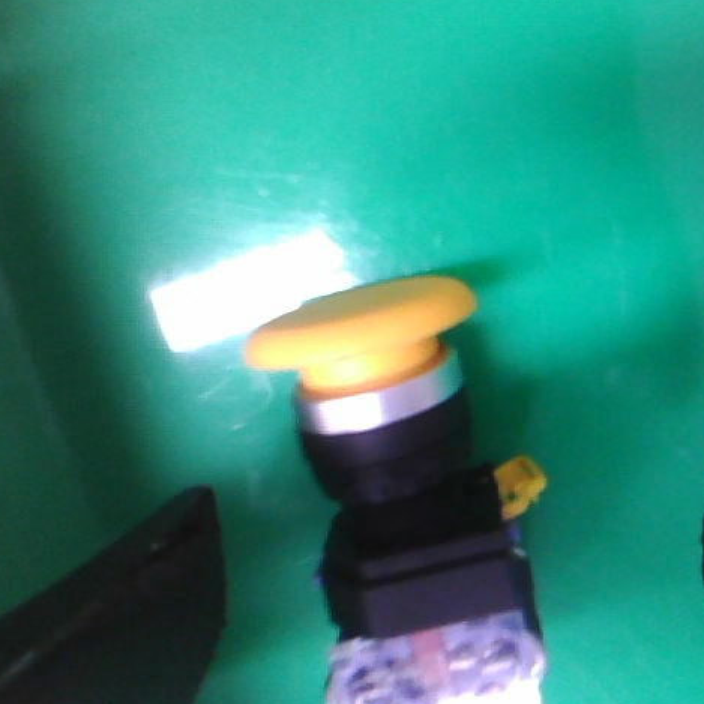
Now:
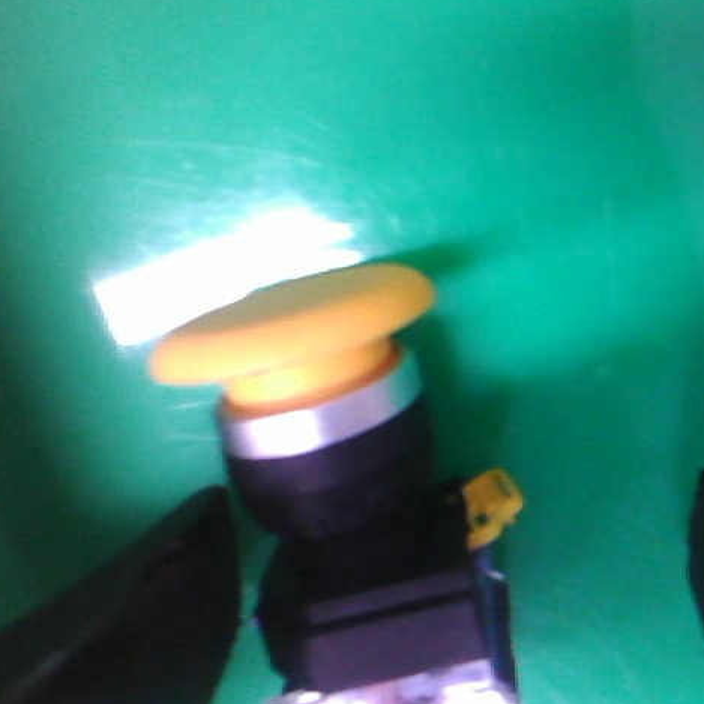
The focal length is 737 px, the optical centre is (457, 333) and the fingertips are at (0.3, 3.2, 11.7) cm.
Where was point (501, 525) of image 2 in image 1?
[527, 501]
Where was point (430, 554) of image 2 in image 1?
[470, 520]
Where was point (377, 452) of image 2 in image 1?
[429, 430]
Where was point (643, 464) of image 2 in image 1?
[650, 452]
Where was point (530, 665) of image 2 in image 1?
[549, 631]
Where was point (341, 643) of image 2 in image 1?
[392, 595]
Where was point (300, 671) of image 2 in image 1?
[356, 621]
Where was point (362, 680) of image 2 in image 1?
[410, 629]
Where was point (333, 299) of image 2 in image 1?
[397, 302]
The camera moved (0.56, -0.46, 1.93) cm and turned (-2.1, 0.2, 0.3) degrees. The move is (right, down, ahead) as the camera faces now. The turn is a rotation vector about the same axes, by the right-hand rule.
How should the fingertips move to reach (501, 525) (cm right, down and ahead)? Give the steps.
Same point in image 1: (527, 501)
Lens distortion: small
Without the rotation = (527, 501) rotated by (2.1, -0.2, -0.3) degrees = (525, 472)
Shift in y = 472 - 525 = -53 px
Pixels from centre = 472 - 333 = 139 px
Depth = (focal length * move down - pixels from centre * move ahead) / shift = (737 * (-0.46) - 139 * 1.93) / (-53) = (-339.02 - 268.27) / (-53) = -607.29 / (-53) = 11.5 cm
Right of the camera = (x - centre x) * depth / focal length = (501 - 457) * 11.5 / 737 = 0.7 cm
Down from the camera = (y - centre y) * depth / focal length = (525 - 333) * 11.5 / 737 = 3.0 cm
Offset = (right, down, depth) - fingertips = (0.7, 3.0, 11.5) - (0.3, 3.2, 11.7) = (0.4, -0.2, -0.2) cm
Would the fingertips close on that exact spot? yes
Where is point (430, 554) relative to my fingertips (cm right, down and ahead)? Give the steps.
Same point in image 1: (470, 520)
Lens distortion: small
Without the rotation = (470, 520) rotated by (2.1, -0.2, -0.3) degrees = (468, 491)
Shift in y = 491 - 554 = -63 px
Pixels from centre = 491 - 333 = 158 px
Depth = (focal length * move down - pixels from centre * move ahead) / shift = (737 * (-0.46) - 158 * 1.93) / (-63) = (-339.02 - 304.94) / (-63) = -643.96 / (-63) = 10.2 cm
Right of the camera = (x - centre x) * depth / focal length = (430 - 457) * 10.2 / 737 = -0.4 cm
Down from the camera = (y - centre y) * depth / focal length = (554 - 333) * 10.2 / 737 = 3.1 cm
Offset = (right, down, depth) - fingertips = (-0.4, 3.1, 10.2) - (0.3, 3.2, 11.7) = (-0.7, -0.1, -1.5) cm
Would the fingertips close on that exact spot? yes
